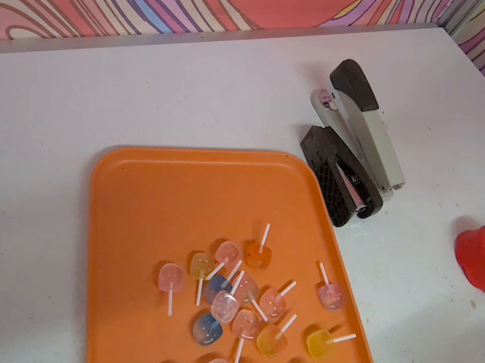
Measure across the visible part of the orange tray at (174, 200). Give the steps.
Actual size ≈ 22.9 cm
Edges: (88, 337), (365, 337)
Size in the image = 365 − 88 = 277 px
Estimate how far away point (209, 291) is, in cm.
29.6
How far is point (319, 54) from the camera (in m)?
0.500
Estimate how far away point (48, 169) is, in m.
0.313
